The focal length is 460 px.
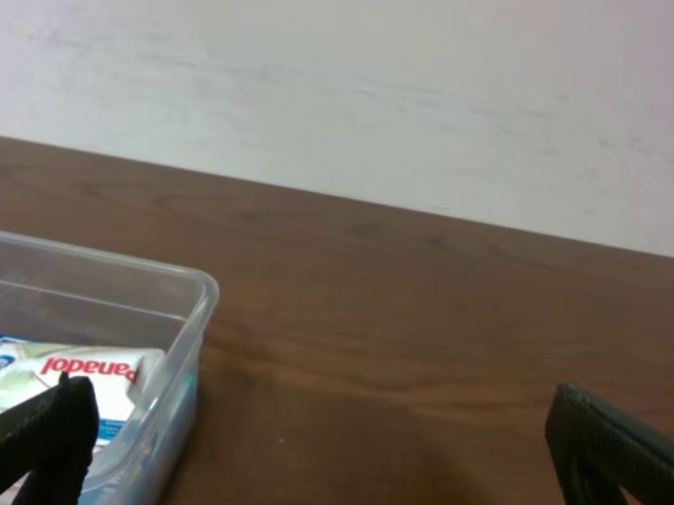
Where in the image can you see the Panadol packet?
(75,371)

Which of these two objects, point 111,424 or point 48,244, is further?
point 48,244

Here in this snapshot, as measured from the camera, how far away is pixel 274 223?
52.6cm

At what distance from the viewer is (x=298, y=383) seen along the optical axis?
325 mm

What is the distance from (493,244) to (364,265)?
0.188m

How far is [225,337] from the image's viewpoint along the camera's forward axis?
13.91 inches

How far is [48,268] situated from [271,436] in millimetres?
169

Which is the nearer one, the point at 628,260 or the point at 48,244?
the point at 48,244

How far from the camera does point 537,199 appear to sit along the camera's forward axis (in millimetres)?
595

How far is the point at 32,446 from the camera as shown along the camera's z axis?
73 mm

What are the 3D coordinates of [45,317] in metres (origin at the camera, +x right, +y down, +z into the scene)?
(-0.187, 0.042, 0.284)

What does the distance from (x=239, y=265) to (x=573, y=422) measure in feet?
1.247

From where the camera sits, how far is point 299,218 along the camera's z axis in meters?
0.546

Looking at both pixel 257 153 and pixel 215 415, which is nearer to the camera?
pixel 215 415

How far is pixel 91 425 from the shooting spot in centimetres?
9.3

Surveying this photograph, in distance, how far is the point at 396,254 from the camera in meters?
0.507

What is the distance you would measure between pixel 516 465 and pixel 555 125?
16.16 inches

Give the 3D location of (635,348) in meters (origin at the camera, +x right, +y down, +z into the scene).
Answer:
(0.275, 0.089, 0.426)
